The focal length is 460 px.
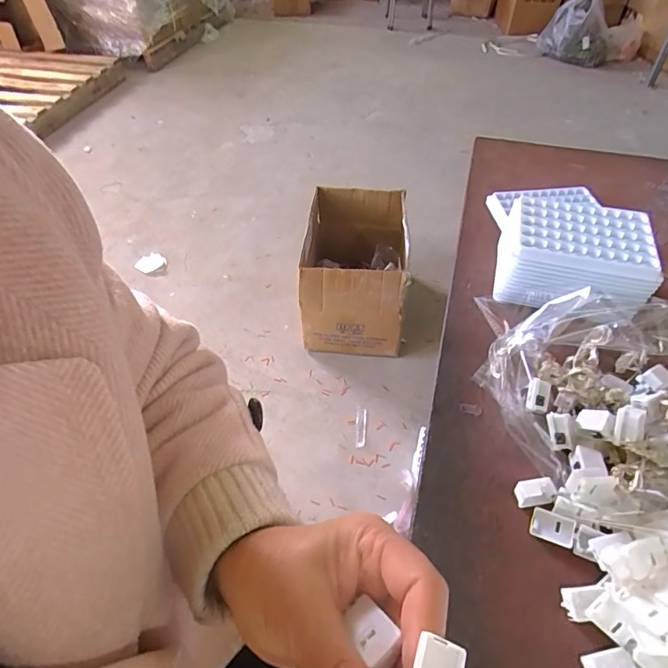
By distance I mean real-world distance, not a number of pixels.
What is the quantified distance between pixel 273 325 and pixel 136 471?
46.32 inches

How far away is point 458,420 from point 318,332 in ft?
2.91

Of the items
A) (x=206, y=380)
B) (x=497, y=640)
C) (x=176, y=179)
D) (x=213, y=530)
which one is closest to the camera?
(x=213, y=530)

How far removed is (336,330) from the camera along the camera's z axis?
1.24m

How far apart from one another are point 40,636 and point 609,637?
30.3 cm

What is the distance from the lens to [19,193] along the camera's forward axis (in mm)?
208

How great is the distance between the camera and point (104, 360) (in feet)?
0.76

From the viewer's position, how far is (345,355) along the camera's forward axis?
1.31 m

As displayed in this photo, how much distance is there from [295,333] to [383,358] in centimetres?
27.1

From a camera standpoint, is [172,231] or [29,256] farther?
[172,231]

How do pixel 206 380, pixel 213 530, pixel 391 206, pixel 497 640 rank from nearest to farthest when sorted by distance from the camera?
pixel 213 530
pixel 497 640
pixel 206 380
pixel 391 206

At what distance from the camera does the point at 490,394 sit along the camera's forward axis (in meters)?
0.39

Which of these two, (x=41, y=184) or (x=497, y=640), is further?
(x=497, y=640)

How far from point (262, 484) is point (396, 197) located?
114.1cm

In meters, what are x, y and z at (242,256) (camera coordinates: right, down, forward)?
(-0.317, -0.271, 1.606)

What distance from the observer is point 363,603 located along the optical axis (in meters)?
0.21

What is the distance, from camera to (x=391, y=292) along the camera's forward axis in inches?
44.26

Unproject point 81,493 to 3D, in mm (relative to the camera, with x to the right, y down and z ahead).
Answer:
(-114, 72, 213)

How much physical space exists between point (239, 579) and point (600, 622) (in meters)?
0.22

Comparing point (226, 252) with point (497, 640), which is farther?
point (226, 252)

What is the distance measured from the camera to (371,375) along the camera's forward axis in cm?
127.6

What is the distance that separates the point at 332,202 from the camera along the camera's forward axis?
4.630ft

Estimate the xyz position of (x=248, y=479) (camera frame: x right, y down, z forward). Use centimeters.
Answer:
(-5.1, 8.7, 28.2)
